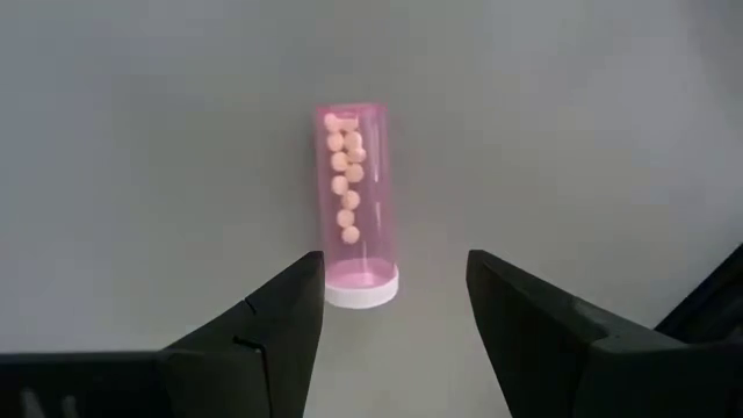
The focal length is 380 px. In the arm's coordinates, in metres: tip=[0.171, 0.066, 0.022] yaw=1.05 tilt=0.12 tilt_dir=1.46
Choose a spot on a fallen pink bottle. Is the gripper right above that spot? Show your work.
Fallen pink bottle: pixel (351, 202)
Spot straight below the gripper: (395, 243)
Error right in the picture ≈ -0.015 m
Error up in the picture ≈ 0.017 m
Picture right, in the arm's axes = (cos(yaw), sin(yaw)) = (cos(1.05), sin(1.05)) = (0.498, 0.867)
Picture up, in the arm's axes = (-sin(yaw), cos(yaw)) = (-0.867, 0.498)
Move = error right × picture right + error up × picture up = -0.015 × (0.498, 0.867) + 0.017 × (-0.867, 0.498) = (-0.022, -0.005) m
New position = tip + move = (0.171, 0.066) + (-0.022, -0.005) = (0.149, 0.061) m
Length of the move = √((-0.022)² + (-0.005)²) = 0.023 m
Lined up (within 0.02 m)? 0.023 ≥ 0.02, so no
